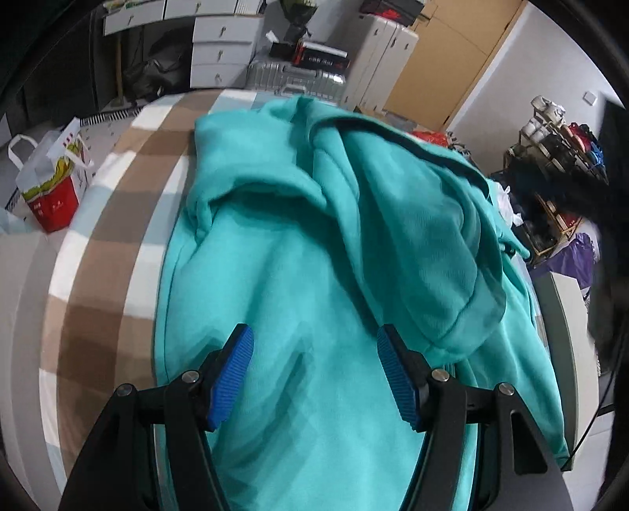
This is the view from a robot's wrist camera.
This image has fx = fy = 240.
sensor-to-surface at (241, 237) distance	16.3cm
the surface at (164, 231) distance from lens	15.9cm
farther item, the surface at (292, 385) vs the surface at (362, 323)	the surface at (362, 323)
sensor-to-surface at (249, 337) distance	11.3cm
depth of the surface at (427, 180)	16.5cm
